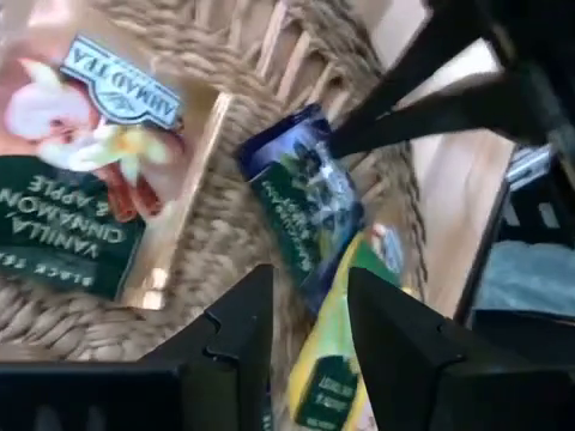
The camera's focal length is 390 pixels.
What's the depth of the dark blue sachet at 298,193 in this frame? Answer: 152 mm
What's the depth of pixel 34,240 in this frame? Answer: 96 mm
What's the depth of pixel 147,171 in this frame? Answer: 115 mm
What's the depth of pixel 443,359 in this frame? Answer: 59 mm
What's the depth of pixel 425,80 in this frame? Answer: 147 mm
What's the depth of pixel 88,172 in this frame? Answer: 104 mm
